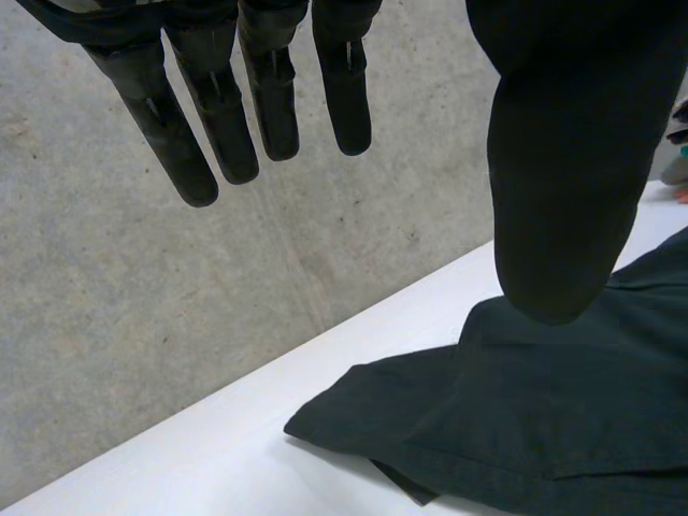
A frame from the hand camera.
Query: Work out how far the bench at pixel <195, 461> is from the camera's viewpoint. Answer in m. Format: JSON
Result: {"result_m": 0.435}
Query: In three-dimensional space, how far apart are point <433, 289> and the bench at pixel <195, 461>, in m? Format: JSON
Result: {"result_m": 0.405}
Query: What's the depth of point <662, 371> in this frame, in m? Format: JSON
Result: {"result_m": 0.304}
